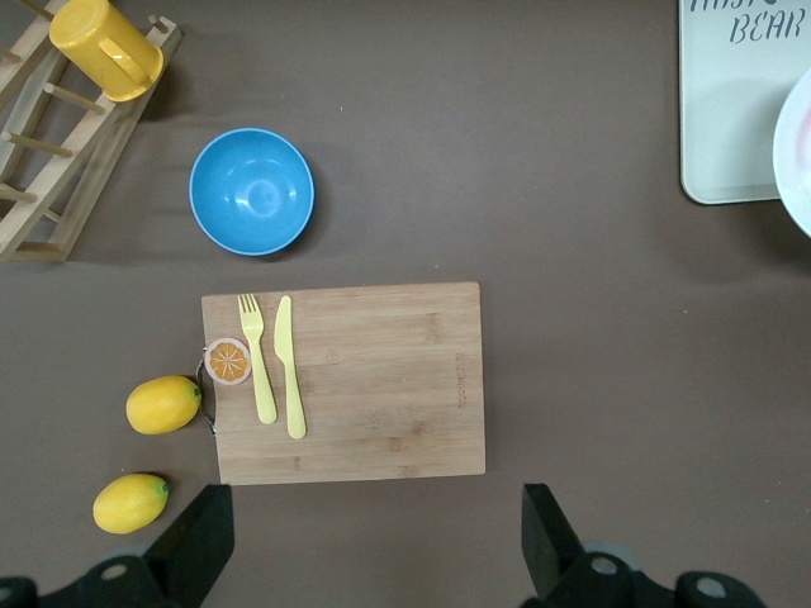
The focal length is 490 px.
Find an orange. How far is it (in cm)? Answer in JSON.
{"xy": [226, 354], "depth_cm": 58.0}
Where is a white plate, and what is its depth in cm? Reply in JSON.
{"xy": [792, 133], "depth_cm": 51.4}
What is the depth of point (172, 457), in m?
0.609
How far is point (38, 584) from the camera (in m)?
0.624
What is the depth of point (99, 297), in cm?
58.8
